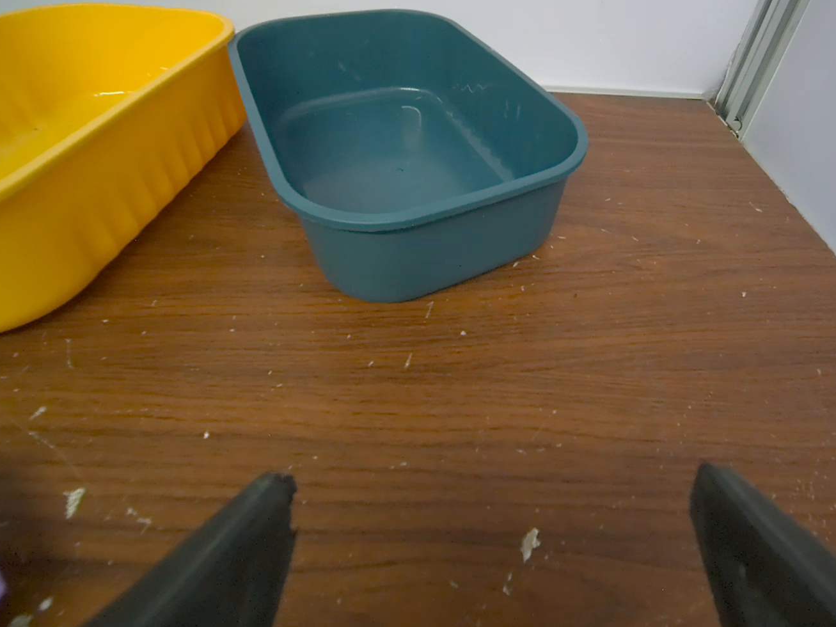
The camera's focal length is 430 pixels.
the yellow box seen at column 33, row 127 lateral offset from jaws ... 0.325 metres to the left
the yellow box seen at column 33, row 127 distance from lens ... 0.312 metres
measured fingertip distance to the dark teal storage box seen at column 421, row 151 ... 0.272 metres
